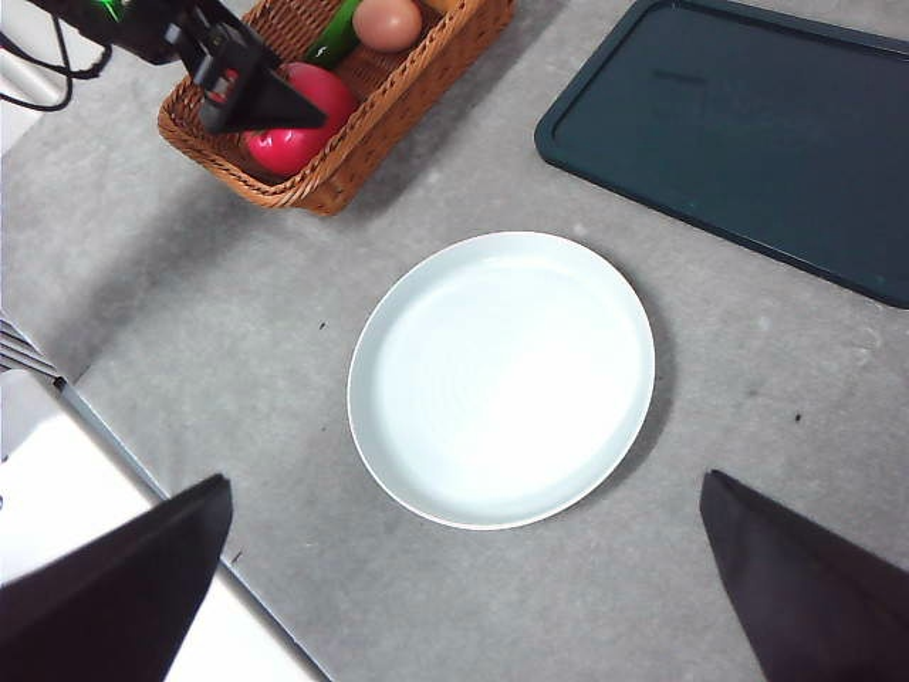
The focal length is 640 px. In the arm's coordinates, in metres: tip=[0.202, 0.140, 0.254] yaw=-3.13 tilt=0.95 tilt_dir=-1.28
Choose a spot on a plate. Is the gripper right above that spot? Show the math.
Plate: pixel (500, 377)
Going straight down, the gripper lands at: (630, 626)
Error right in the image ≈ -0.057 m
Error up in the image ≈ 0.137 m
Image right, in the arm's axes = (cos(yaw), sin(yaw)) = (cos(-3.13), sin(-3.13)) = (-1.000, -0.012)
Image up, in the arm's axes = (-sin(yaw), cos(yaw)) = (0.012, -1.000)
Move = error right × image right + error up × image up = -0.057 × (-1.000, -0.012) + 0.137 × (0.012, -1.000) = (0.059, -0.136) m
New position = tip + move = (0.202, 0.140) + (0.059, -0.136) = (0.261, 0.004) m
Distance to move = √(0.059² + (-0.136)²) = 0.148 m
Lined up (within 0.02 m)? 0.148 ≥ 0.02, so no
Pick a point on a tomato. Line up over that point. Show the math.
Tomato: pixel (291, 137)
Going straight down, the gripper lands at: (630, 626)
Error right in the image ≈ -0.185 m
Error up in the image ≈ 0.312 m
Image right, in the arm's axes = (cos(yaw), sin(yaw)) = (cos(-3.13), sin(-3.13)) = (-1.000, -0.012)
Image up, in the arm's axes = (-sin(yaw), cos(yaw)) = (0.012, -1.000)
Move = error right × image right + error up × image up = -0.185 × (-1.000, -0.012) + 0.312 × (0.012, -1.000) = (0.189, -0.310) m
New position = tip + move = (0.202, 0.140) + (0.189, -0.310) = (0.391, -0.170) m
Distance to move = √(0.189² + (-0.310)²) = 0.363 m
Lined up before moving (within 0.02 m)? 0.363 ≥ 0.02, so no
